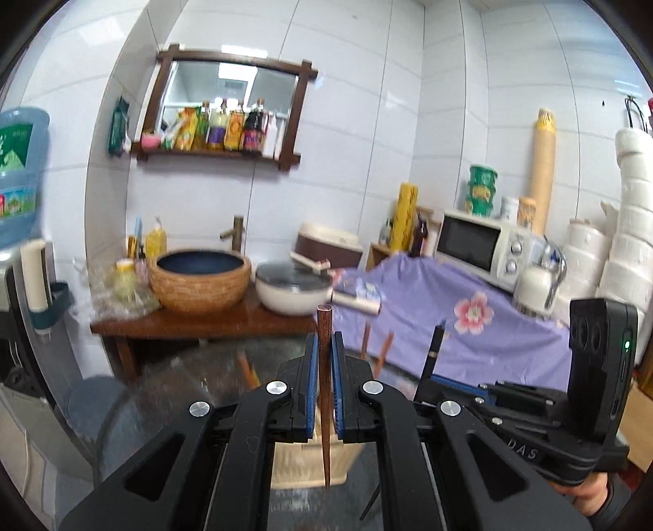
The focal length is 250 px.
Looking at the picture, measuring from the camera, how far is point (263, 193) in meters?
1.081

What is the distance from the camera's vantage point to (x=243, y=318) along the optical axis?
2.591ft

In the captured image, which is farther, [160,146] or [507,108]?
[507,108]

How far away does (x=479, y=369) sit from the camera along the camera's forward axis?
2.160 feet

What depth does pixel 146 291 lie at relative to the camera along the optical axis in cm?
68.7

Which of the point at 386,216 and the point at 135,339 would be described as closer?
the point at 135,339

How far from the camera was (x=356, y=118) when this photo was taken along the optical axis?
112.5 cm

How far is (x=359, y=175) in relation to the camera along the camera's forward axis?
1.245 m

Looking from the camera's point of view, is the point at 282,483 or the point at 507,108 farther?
the point at 507,108

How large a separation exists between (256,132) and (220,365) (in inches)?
33.72

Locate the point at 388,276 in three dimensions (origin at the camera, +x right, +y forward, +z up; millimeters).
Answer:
(293, 1148, -9)

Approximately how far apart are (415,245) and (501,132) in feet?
2.893

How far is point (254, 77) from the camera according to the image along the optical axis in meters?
0.859

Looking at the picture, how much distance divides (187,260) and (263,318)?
1.395 feet

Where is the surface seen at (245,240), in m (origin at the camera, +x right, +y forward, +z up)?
(-0.373, 1.118, 0.160)

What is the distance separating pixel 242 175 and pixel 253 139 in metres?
0.193

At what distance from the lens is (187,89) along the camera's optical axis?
29.94 inches

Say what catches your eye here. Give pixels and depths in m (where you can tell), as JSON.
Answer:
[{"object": "black chopstick", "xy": [432, 355], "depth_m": 0.167}, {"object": "cream basket", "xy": [294, 466], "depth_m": 0.263}, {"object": "glass table", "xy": [179, 392]}, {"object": "brown chopstick", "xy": [325, 392], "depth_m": 0.120}]
